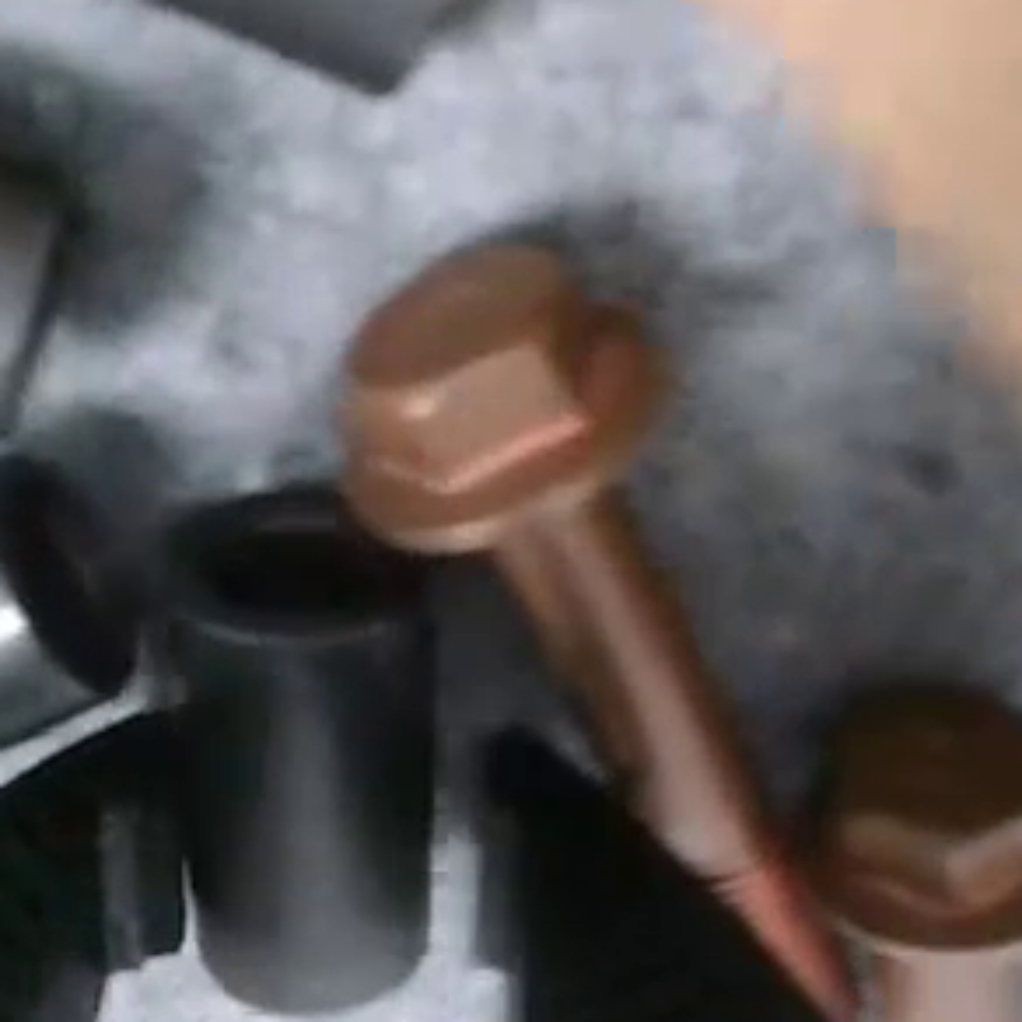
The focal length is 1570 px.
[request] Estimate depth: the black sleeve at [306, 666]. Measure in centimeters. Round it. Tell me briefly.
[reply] The distance from the camera to the black sleeve at [306, 666] is 10 cm.
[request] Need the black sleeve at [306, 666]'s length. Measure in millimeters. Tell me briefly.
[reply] Measured along its longest side, the black sleeve at [306, 666] is about 37 mm.
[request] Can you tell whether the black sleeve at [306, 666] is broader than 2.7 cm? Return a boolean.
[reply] false
